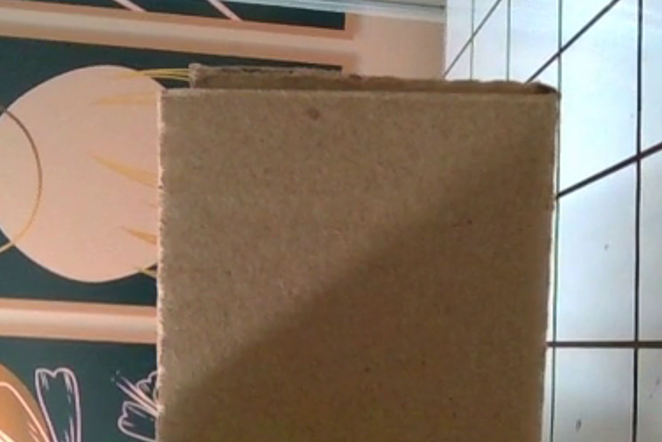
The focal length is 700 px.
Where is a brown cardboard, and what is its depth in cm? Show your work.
Pixel: (356, 233)
Edges: (160, 393), (539, 398)
Apparent size = sqrt((539 - 160)**2 + (398 - 393)**2) = 379 px
True size ~ 4.0 cm
Depth = focal length * true size / apparent size = 700 * 4.0 / 379 = 7.4 cm
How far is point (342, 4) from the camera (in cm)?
84.3
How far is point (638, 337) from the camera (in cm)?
36.4
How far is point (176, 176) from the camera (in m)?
0.072
